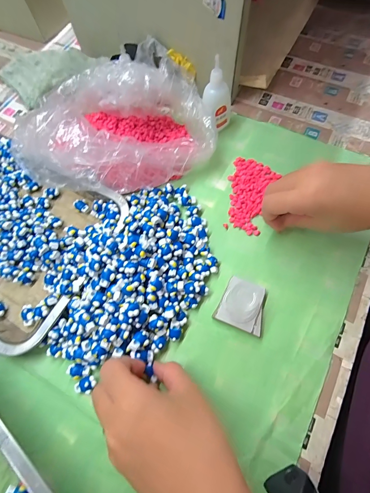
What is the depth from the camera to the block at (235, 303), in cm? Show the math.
Opposite edges: (212, 314), (260, 334)
Actual span parallel to the image plane: about 5.5 cm
Span in the image = sqrt((260 - 212)^2 + (334 - 314)^2) = 52 px
Focal length: about 260 px
Distance from the camera = focal length * actual span / span in the image = 260 * 5.5 / 52 = 27.5 cm
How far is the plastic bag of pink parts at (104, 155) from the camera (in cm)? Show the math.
Opposite edges: (12, 134), (216, 134)
Actual span parallel to the image plane: about 26.3 cm
Span in the image = 216 - 12 = 204 px
Distance from the camera = focal length * actual span / span in the image = 260 * 26.3 / 204 = 33.5 cm
